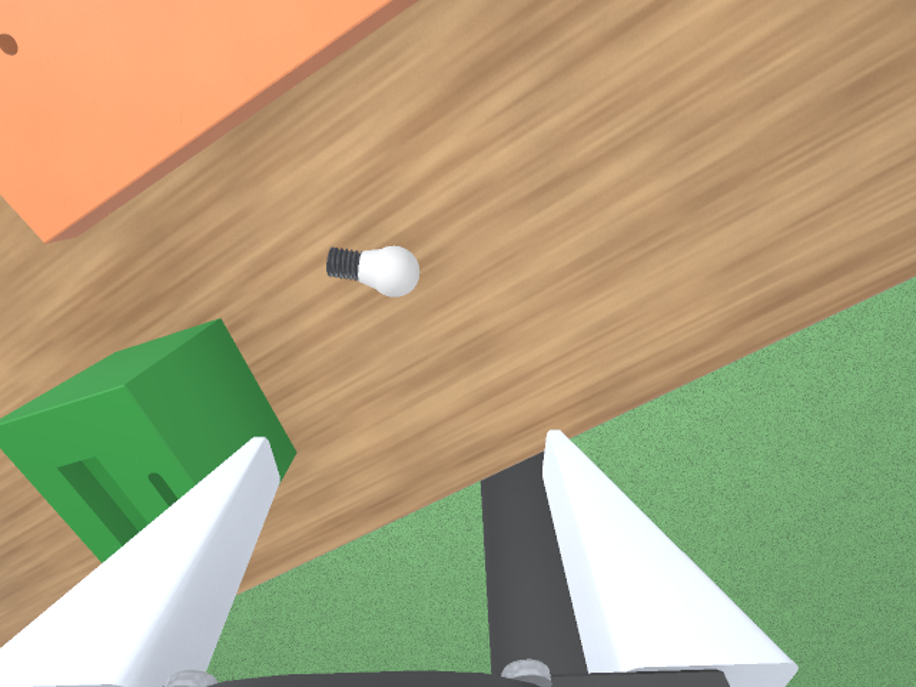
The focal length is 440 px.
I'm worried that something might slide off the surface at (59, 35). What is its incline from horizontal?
0 degrees
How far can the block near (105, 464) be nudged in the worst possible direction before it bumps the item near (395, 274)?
2.2 inches
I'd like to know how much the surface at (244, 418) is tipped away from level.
90 degrees
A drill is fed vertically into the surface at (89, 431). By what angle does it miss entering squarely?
0 degrees
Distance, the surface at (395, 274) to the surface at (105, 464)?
4.6 inches
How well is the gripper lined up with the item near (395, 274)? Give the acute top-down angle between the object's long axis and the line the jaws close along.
10 degrees
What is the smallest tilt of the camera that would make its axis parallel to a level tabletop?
67 degrees
